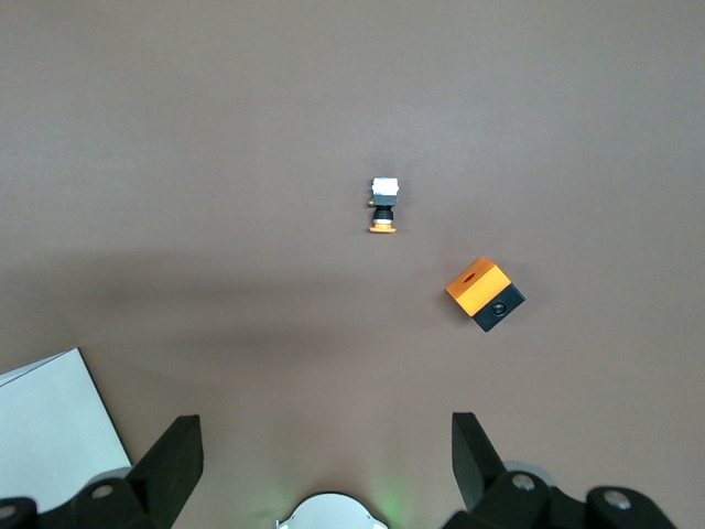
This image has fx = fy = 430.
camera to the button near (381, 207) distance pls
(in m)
0.603 m.
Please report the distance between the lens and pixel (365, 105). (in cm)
59.6 cm.
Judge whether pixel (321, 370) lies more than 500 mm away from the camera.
Yep.
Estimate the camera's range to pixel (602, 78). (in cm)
58.3 cm.
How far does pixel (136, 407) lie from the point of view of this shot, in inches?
26.8 in.
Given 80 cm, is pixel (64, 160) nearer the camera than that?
Yep.
